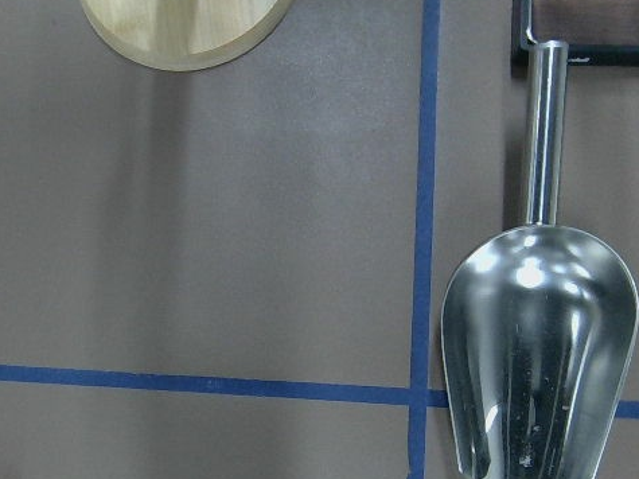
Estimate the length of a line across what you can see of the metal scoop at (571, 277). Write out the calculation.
True span ~ 8.1 cm
Edges: (476, 251), (636, 296)
Apparent span = sqrt((636 - 476)**2 + (296 - 251)**2) = 166 px
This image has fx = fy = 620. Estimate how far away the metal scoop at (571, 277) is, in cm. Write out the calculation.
Distance = focal length * true span / apparent span = 620 * 8.1 / 166 = 30.3 cm
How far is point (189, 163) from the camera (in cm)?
39.2
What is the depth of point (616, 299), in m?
0.311
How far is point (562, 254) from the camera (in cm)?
31.3
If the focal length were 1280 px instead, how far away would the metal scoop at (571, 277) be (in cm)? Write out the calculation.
Distance = focal length * true span / apparent span = 1280 * 8.1 / 166 = 62.5 cm
